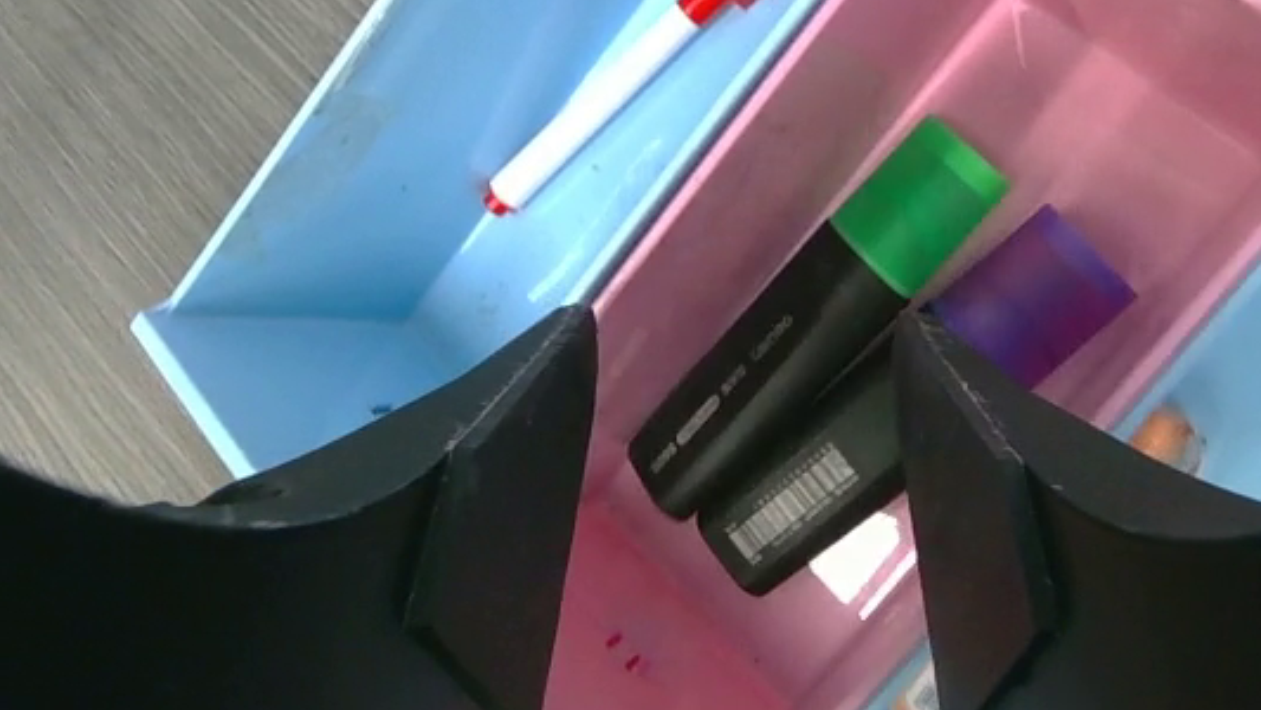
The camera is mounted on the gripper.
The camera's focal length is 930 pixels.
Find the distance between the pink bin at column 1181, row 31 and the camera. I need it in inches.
Approx. 6.2 inches
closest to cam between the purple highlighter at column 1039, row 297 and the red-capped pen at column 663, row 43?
The purple highlighter
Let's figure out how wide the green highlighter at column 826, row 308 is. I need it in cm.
Approx. 2.5 centimeters
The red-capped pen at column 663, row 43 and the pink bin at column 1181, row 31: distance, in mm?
Approx. 117 millimeters
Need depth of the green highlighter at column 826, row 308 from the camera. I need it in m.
Approx. 0.197 meters
